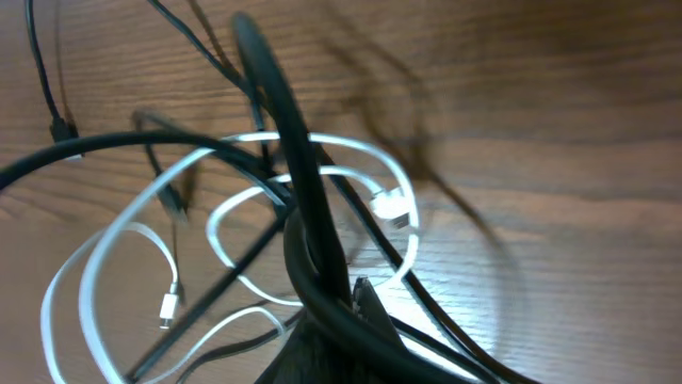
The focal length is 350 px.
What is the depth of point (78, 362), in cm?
32.4
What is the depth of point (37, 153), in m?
0.294
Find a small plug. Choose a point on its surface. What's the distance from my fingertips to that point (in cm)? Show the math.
Where the fingertips would meet: at (337, 317), depth ≈ 9.5 cm
Small plug: at (389, 204), depth ≈ 19.7 cm
Ahead = object depth - fingertip depth = 19.7 - 9.5 = 10.2 cm
Right of the fingertips ≈ 3.0 cm
Down from the fingertips ≈ -2.7 cm
Distance = √(ahead² + right² + down²) = √(10.2² + 3.0² + (-2.7)²) = 11.0 cm
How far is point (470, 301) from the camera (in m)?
0.187
